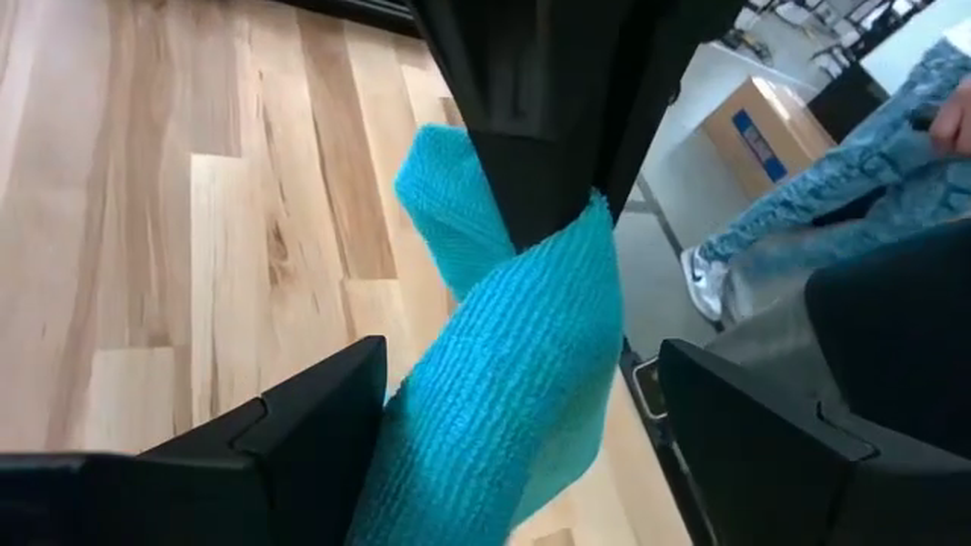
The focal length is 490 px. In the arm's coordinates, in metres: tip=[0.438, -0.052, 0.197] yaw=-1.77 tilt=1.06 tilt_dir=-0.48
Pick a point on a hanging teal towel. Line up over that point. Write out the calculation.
Hanging teal towel: pixel (516, 381)
Where the gripper would land: (534, 363)
Error right in the image: about -0.014 m
Error up in the image: about -0.015 m
Image right, in the arm's axes = (cos(yaw), sin(yaw)) = (cos(-1.77), sin(-1.77)) = (-0.198, -0.980)
Image up, in the arm's axes = (-sin(yaw), cos(yaw)) = (0.980, -0.198)
Move = error right * image right + error up * image up = -0.014 * (-0.198, -0.980) + (-0.015) * (0.980, -0.198) = (-0.012, 0.017) m
New position = tip + move = (0.438, -0.052) + (-0.012, 0.017) = (0.426, -0.035) m
Length of the move = sqrt((-0.012)^2 + 0.017^2) = 0.021 m
Lined up already (within 0.02 m)? 0.021 >= 0.02, so no
